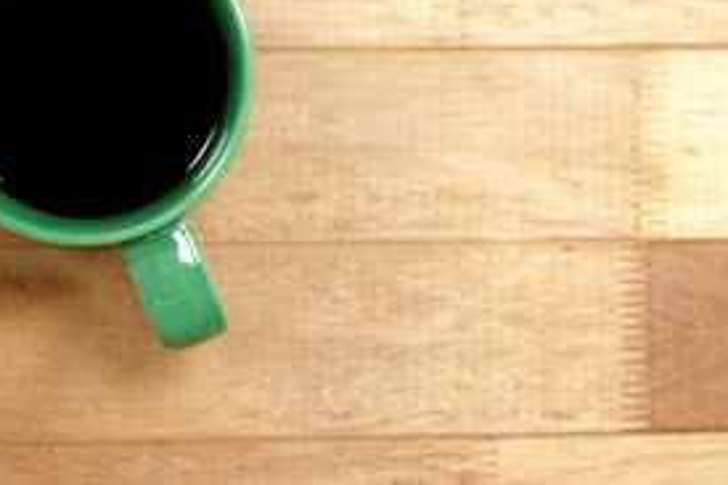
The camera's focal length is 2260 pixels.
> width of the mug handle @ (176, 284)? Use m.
0.02 metres
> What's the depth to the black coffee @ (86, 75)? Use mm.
588 millimetres
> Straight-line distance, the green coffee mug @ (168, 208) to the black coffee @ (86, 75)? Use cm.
5 centimetres
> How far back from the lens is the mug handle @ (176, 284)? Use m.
0.56 metres
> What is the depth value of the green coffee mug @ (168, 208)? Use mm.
562 millimetres
